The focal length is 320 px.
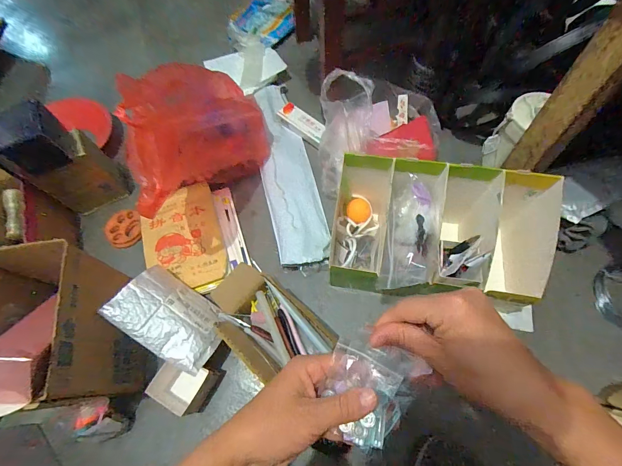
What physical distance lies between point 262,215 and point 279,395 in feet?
1.254

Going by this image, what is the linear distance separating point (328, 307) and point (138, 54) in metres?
1.034

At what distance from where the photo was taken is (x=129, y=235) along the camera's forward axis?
0.568 metres

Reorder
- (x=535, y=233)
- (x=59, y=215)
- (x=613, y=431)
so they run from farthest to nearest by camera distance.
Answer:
(x=59, y=215) → (x=535, y=233) → (x=613, y=431)

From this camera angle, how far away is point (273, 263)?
0.554m

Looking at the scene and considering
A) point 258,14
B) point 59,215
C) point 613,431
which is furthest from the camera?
point 258,14

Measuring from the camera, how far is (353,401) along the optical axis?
253mm

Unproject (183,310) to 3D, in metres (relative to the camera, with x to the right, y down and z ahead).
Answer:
(-0.177, 0.107, 0.441)

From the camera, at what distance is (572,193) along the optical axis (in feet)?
1.629

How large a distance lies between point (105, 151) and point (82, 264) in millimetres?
293

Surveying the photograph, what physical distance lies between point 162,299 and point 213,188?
228 millimetres

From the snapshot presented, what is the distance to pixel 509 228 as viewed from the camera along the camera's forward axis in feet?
1.588

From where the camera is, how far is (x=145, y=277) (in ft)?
1.450

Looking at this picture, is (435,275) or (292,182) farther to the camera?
(292,182)

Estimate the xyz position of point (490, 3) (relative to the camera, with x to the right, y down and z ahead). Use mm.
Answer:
(287, -368, 510)

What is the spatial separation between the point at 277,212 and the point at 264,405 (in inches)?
13.98

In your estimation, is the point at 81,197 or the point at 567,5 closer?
the point at 567,5

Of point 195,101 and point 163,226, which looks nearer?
point 195,101

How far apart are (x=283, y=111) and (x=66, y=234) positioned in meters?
0.443

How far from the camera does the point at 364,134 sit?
1.540 ft

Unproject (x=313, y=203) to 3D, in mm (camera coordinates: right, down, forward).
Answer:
(4, -53, 566)

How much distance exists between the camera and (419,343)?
24.6cm

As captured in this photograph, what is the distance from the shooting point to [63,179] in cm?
52.9
